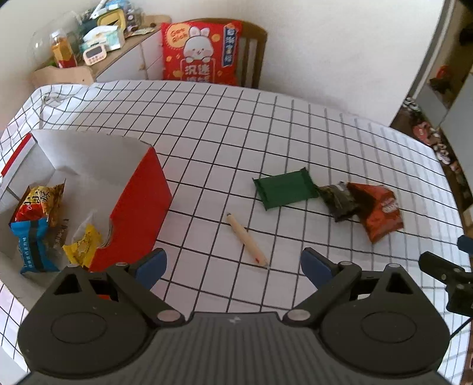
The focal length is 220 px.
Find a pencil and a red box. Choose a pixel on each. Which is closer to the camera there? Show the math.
Pencil: pixel (247, 239), depth ~ 27.2 cm
Red box: pixel (138, 201), depth ~ 21.4 cm
Compare the depths: 21.4 < 27.2
Closer to the camera: red box
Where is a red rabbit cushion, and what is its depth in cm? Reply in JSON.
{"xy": [201, 51], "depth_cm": 78.4}
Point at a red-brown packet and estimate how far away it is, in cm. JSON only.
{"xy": [377, 210], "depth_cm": 25.9}
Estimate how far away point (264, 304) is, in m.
0.238
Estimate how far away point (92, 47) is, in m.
0.486
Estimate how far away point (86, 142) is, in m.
0.245
